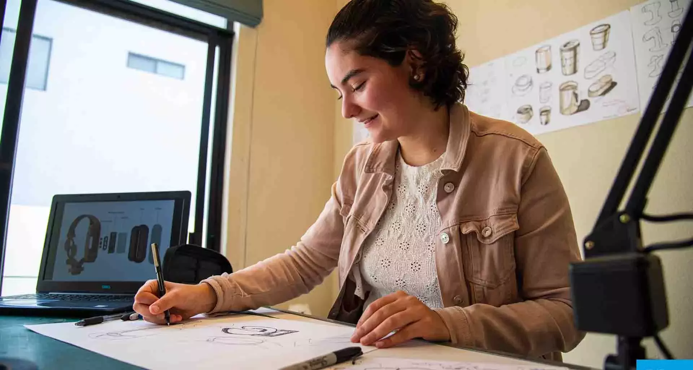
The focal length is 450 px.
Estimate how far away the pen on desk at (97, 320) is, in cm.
78.1
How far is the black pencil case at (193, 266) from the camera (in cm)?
109.9
